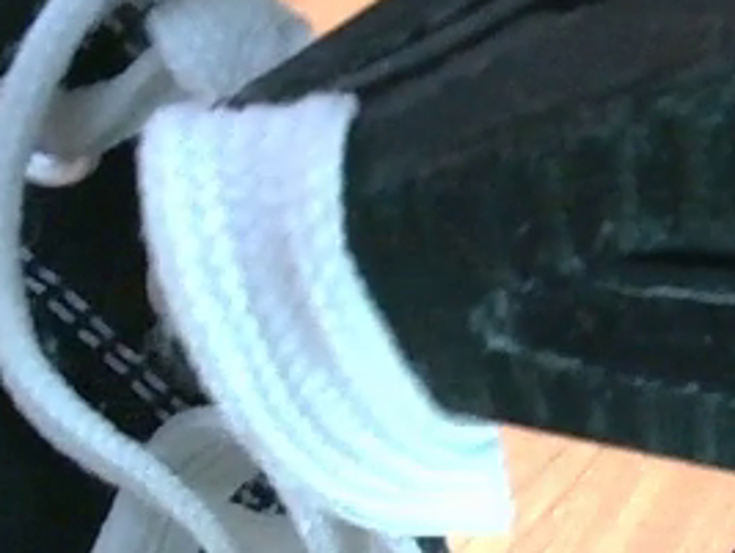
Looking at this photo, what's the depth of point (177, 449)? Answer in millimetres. 97 mm.
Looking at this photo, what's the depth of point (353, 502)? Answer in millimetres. 65 mm.
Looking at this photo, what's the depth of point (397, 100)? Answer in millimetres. 58 mm.
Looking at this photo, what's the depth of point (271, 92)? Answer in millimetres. 64 mm.
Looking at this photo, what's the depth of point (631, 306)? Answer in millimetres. 66 mm.
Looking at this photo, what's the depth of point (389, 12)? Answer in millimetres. 63 mm.
